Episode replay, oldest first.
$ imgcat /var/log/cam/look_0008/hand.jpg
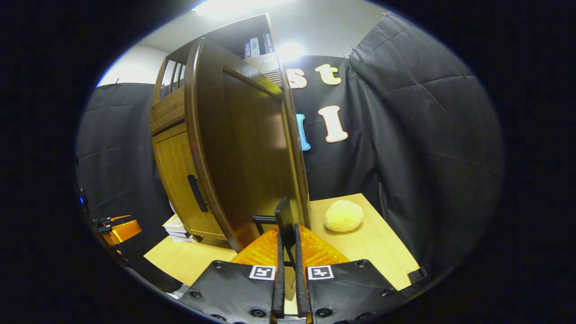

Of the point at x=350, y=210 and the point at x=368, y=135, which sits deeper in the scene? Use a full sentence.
Comparing the point at x=368, y=135 and the point at x=350, y=210, the more distant object is the point at x=368, y=135.

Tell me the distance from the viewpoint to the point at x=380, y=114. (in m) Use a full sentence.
In this image, the depth of the point at x=380, y=114 is roughly 0.75 metres.

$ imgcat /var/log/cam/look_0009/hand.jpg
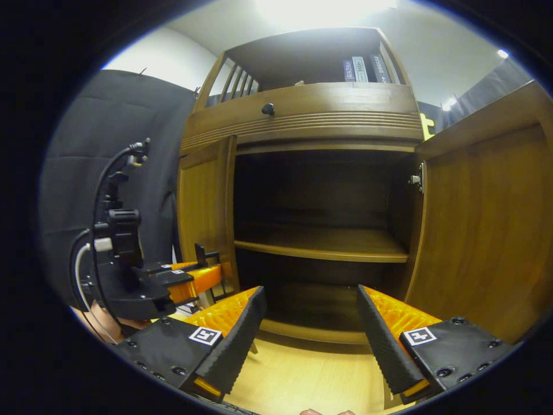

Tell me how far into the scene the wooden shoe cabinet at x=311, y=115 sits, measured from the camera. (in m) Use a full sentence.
The camera is separated from the wooden shoe cabinet at x=311, y=115 by 0.29 metres.

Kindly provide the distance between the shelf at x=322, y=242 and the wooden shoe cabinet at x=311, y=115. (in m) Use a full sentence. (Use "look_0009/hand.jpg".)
Going straight from the shelf at x=322, y=242 to the wooden shoe cabinet at x=311, y=115 covers 0.31 metres.

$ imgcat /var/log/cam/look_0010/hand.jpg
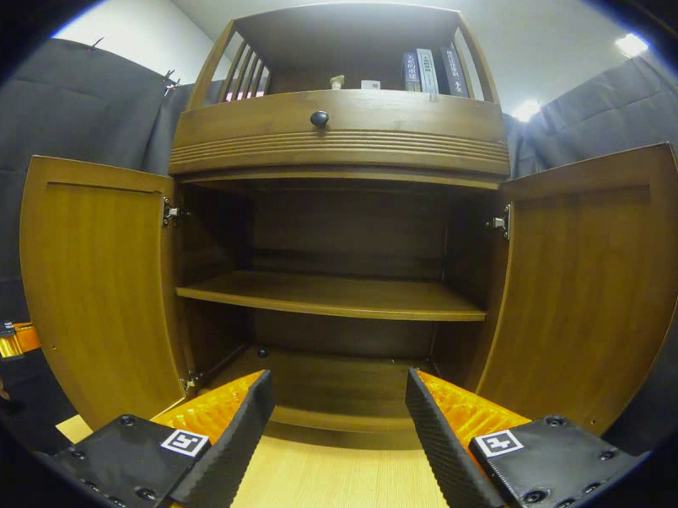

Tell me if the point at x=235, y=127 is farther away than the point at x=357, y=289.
No.

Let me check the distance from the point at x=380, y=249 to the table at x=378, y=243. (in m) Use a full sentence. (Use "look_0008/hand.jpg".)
The point at x=380, y=249 and the table at x=378, y=243 are 0.04 metres apart.

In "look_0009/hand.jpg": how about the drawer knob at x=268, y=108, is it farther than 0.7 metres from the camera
No.

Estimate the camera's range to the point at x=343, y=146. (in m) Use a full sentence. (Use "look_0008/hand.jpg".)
The z-distance from the camera to the point at x=343, y=146 is 1.01 metres.

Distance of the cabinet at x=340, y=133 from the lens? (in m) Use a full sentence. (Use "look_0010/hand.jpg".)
The distance between the lens and the cabinet at x=340, y=133 is 0.35 metres.

